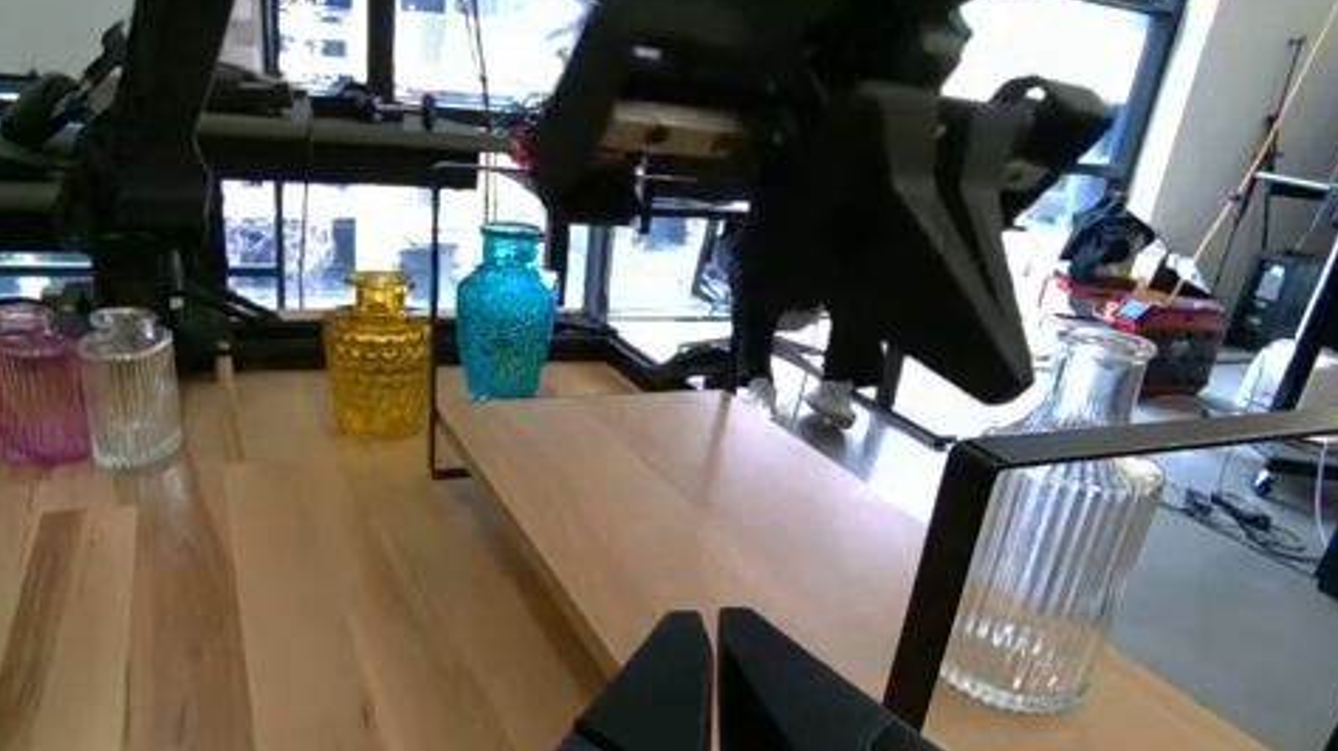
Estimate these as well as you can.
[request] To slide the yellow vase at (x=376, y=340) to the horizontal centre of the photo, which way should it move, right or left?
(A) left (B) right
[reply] B
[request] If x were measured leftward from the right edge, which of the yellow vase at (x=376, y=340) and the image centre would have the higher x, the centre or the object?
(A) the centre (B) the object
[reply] B
